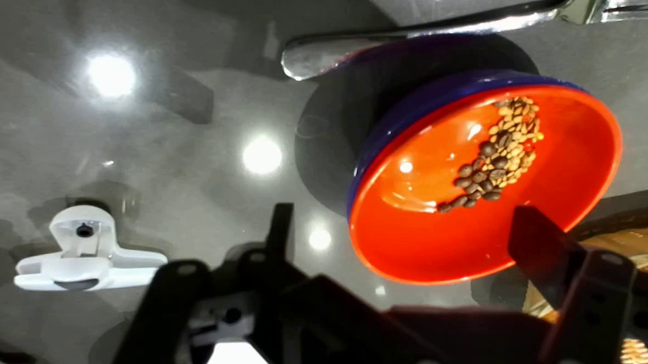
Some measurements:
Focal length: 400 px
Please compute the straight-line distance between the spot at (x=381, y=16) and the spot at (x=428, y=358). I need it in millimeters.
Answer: 158
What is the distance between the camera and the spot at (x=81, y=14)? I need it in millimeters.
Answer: 170
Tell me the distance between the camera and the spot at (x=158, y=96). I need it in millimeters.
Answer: 200
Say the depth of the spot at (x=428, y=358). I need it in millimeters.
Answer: 71
